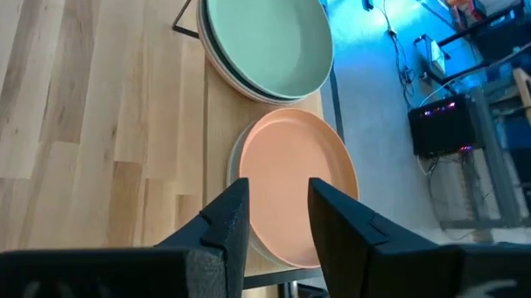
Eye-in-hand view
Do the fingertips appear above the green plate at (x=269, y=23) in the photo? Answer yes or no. No.
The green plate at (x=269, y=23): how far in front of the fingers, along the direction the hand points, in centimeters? The forward distance from the fingertips along the gripper's axis to the green plate at (x=269, y=23) is 32 cm.
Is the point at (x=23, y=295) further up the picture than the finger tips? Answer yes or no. No.
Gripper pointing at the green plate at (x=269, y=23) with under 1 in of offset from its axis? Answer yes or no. no
